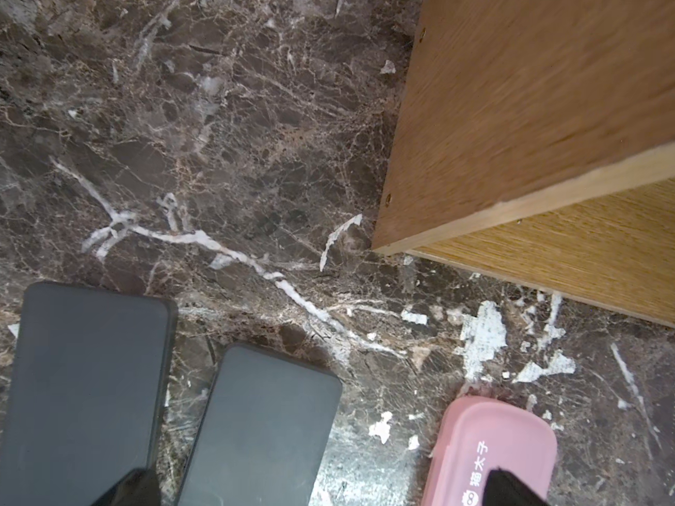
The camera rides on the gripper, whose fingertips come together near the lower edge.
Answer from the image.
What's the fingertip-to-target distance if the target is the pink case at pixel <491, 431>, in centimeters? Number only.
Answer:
16.1
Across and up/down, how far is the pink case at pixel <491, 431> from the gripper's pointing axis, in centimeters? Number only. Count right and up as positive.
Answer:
(10.5, -8.0)
